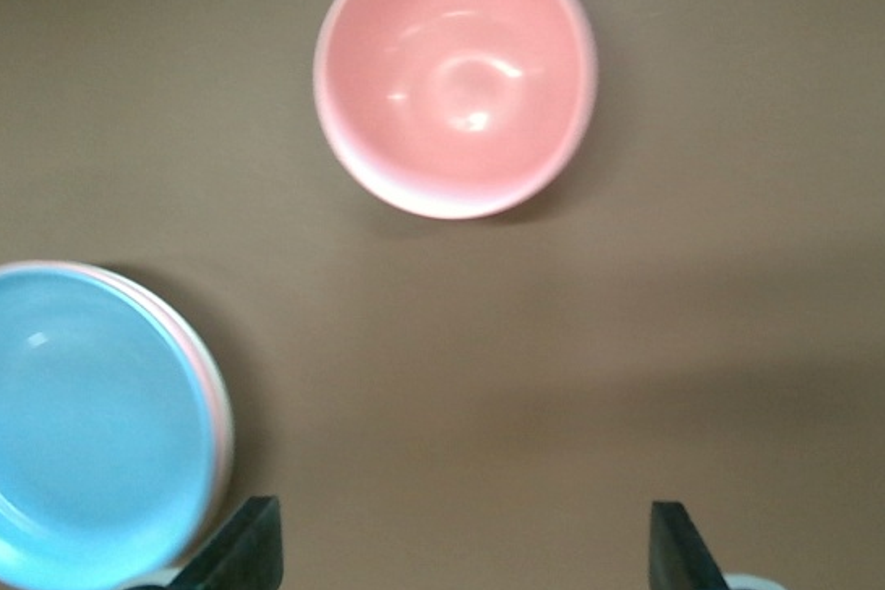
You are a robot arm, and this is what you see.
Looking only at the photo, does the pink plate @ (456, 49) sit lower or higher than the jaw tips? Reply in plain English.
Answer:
In the photo, the pink plate @ (456, 49) appears higher than the jaw tips.
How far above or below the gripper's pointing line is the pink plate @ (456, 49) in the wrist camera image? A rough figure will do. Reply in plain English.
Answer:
Nudge it 0.17 m up.
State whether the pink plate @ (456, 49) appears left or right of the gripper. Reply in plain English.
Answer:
Should be left.
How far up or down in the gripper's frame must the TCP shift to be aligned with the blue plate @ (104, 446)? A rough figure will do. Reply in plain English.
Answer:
Go 0.07 m down.
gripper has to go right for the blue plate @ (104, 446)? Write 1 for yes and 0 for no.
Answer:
0
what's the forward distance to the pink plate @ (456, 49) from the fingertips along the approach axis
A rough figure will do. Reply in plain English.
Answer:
That'd be 0.20 m.
